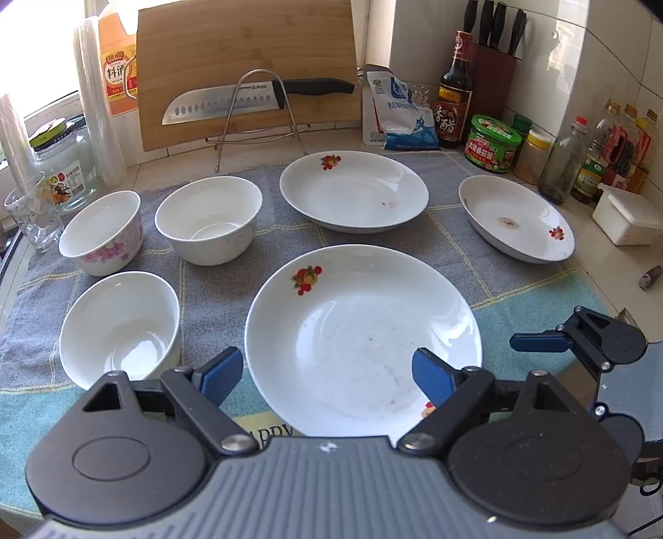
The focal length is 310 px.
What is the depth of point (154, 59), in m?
0.326
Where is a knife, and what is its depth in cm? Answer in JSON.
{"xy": [203, 103], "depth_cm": 38.3}
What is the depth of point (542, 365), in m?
0.241
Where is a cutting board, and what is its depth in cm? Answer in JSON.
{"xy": [189, 44], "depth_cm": 33.6}
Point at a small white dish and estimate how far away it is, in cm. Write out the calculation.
Location: (346, 191)
Edge pixels: (280, 186), (428, 197)
Size in pixels = sqrt((428 - 280)^2 + (197 - 186)^2) = 148 px
Physical size ≈ 18.0 cm
Distance = focal length * physical size / size in pixels = 310 * 18.0 / 148 = 37.7 cm
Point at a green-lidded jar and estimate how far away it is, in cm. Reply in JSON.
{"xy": [491, 144], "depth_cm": 46.5}
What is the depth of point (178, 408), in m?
0.074
